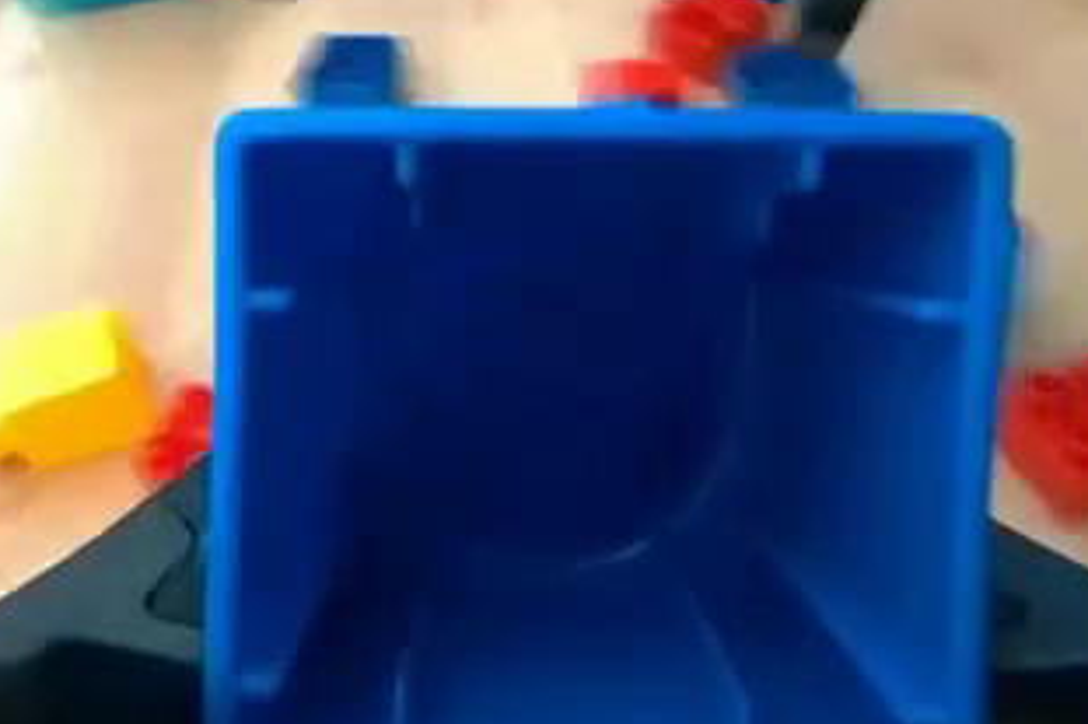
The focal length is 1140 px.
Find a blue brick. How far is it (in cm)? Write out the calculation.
Pixel: (355, 71)
Endpoints: (306, 69), (400, 69)
Size in the image = 400 - 306 = 94 px
Actual size ≈ 3.5 cm
Depth = focal length × actual size / size in the image = 1140 × 3.5 / 94 = 42.4 cm
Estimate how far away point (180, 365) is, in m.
0.363
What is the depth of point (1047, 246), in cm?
32.3
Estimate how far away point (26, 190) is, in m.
0.447
